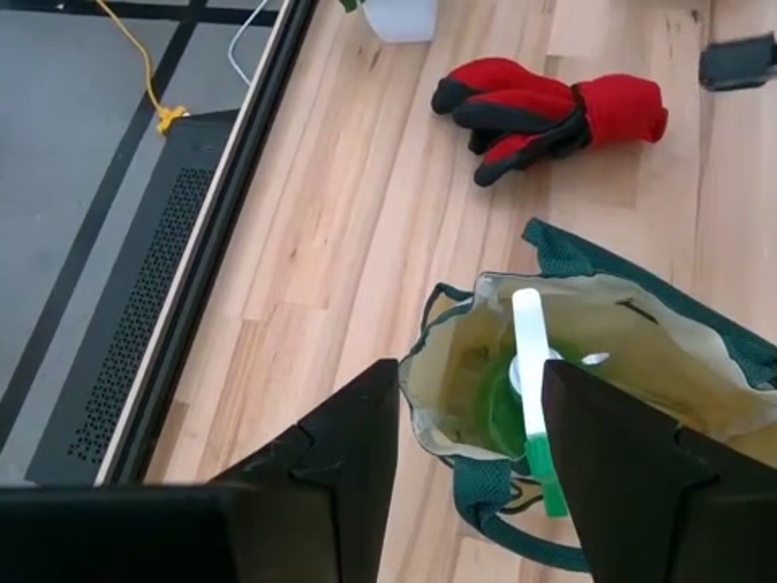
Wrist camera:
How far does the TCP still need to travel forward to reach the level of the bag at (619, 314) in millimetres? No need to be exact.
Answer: Ignoring sideways offset, the bag is ahead of the fingertips along the tool axis by 136 millimetres.
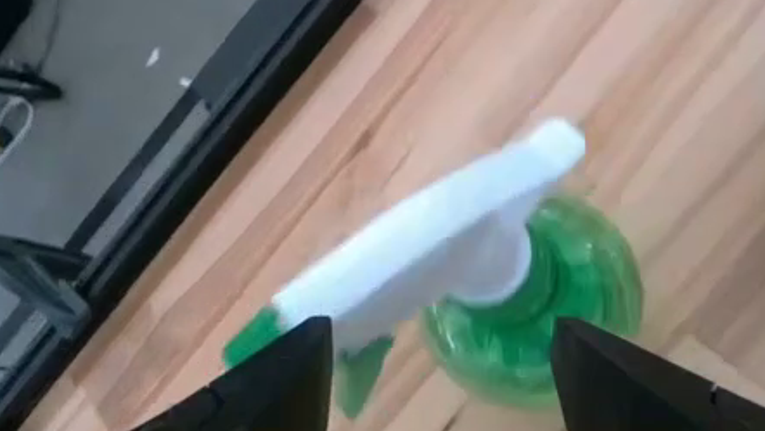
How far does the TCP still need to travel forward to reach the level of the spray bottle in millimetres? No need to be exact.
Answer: Ignoring sideways offset, the spray bottle is ahead of the fingertips along the tool axis by 29 millimetres.
